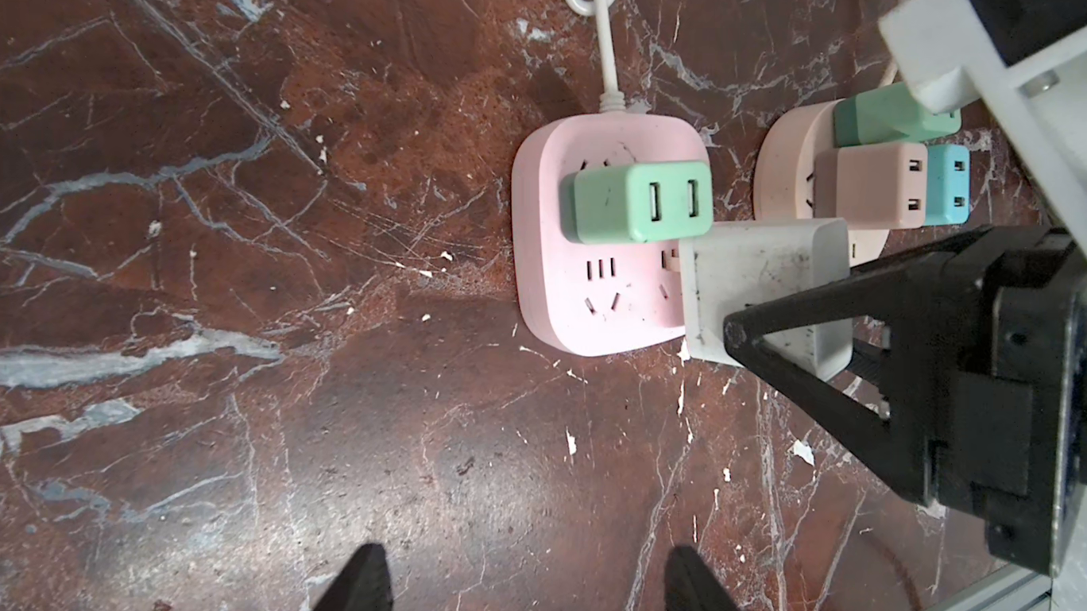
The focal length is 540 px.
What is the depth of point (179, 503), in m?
0.186
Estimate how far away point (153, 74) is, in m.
0.176
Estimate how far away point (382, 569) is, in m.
0.090
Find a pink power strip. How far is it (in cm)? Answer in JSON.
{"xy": [597, 297], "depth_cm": 23.0}
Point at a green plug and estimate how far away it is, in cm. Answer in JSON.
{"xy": [640, 201], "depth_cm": 18.3}
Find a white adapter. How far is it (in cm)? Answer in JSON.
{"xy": [746, 264], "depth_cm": 20.8}
